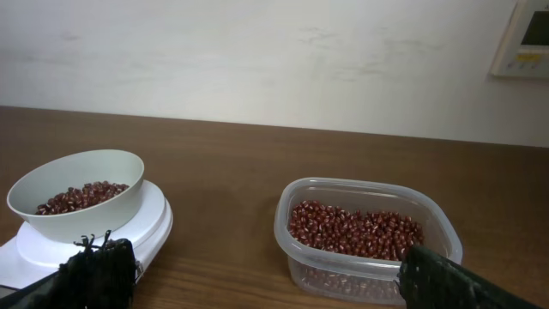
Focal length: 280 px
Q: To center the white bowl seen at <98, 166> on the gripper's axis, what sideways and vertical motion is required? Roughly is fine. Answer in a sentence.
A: Shift 213 mm left and 82 mm down.
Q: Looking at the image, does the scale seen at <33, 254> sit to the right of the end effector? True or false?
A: false
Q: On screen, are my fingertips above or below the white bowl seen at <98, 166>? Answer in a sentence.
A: In the 2D image, the fingertips are below the white bowl seen at <98, 166>.
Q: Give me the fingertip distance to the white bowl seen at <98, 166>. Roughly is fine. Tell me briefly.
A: About 321 mm straight-line.
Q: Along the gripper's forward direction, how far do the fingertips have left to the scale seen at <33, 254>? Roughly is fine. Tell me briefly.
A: Something like 124 mm.
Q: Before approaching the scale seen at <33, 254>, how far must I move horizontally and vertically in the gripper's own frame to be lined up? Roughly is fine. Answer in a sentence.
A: It's 227 mm left and 123 mm down in the gripper's frame.
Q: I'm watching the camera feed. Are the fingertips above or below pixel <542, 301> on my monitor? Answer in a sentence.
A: The fingertips appear above pixel <542, 301> in the image.
